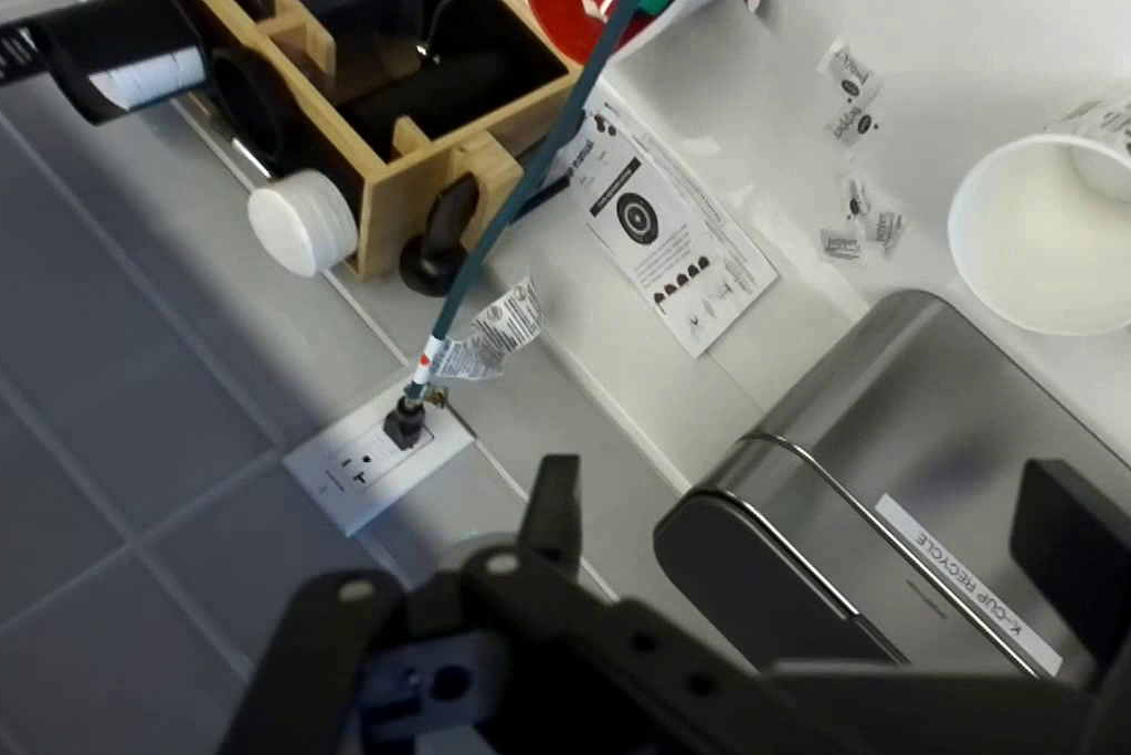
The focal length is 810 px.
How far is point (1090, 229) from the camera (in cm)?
38.4
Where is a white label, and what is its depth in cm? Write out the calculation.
Location: (963, 582)
Endpoints: (878, 500), (1057, 670)
Span in pixels = sqrt((1057 - 878)**2 + (670 - 500)**2) = 247 px
Physical span ~ 12.0 cm
Distance = focal length * physical span / span in pixels = 810 * 12.0 / 247 = 39.4 cm
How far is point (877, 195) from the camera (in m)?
0.506
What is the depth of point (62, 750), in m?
0.444
